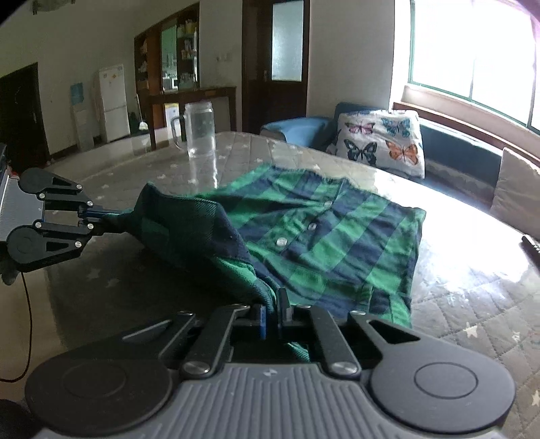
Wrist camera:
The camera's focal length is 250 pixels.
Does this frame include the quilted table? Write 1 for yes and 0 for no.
1
